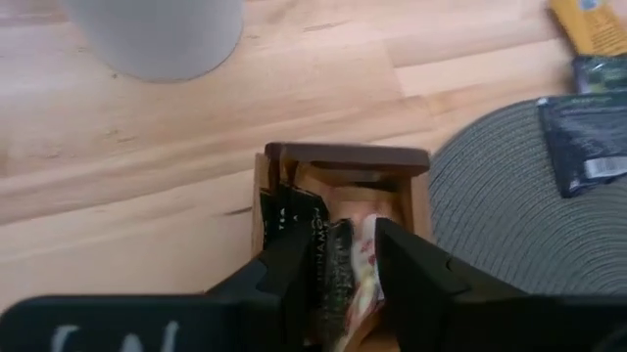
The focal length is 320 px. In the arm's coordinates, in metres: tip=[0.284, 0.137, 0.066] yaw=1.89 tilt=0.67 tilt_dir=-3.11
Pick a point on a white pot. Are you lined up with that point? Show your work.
White pot: at (164, 39)
Spot straight below the gripper: (305, 250)
Error right in the image ≈ -0.078 m
Error up in the image ≈ 0.098 m
Image right, in the arm's axes = (cos(yaw), sin(yaw)) = (cos(1.89), sin(1.89)) = (-0.314, 0.949)
Image up, in the arm's axes = (-sin(yaw), cos(yaw)) = (-0.949, -0.314)
Move = error right * image right + error up * image up = -0.078 * (-0.314, 0.949) + 0.098 * (-0.949, -0.314) = (-0.069, -0.105) m
New position = tip + move = (0.284, 0.137) + (-0.069, -0.105) = (0.215, 0.032) m
Length of the move = sqrt((-0.069)^2 + (-0.105)^2) = 0.126 m
Lined up (within 0.02 m)? 0.126 >= 0.02, so no
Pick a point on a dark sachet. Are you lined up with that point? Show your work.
Dark sachet: at (582, 118)
Spot straight below the gripper: (305, 250)
Error right in the image ≈ 0.192 m
Error up in the image ≈ 0.089 m
Image right, in the arm's axes = (cos(yaw), sin(yaw)) = (cos(1.89), sin(1.89)) = (-0.314, 0.949)
Image up, in the arm's axes = (-sin(yaw), cos(yaw)) = (-0.949, -0.314)
Move = error right * image right + error up * image up = 0.192 * (-0.314, 0.949) + 0.089 * (-0.949, -0.314) = (-0.145, 0.154) m
New position = tip + move = (0.284, 0.137) + (-0.145, 0.154) = (0.139, 0.291) m
Length of the move = sqrt((-0.145)^2 + 0.154^2) = 0.212 m
Lined up (within 0.02 m)? 0.212 >= 0.02, so no
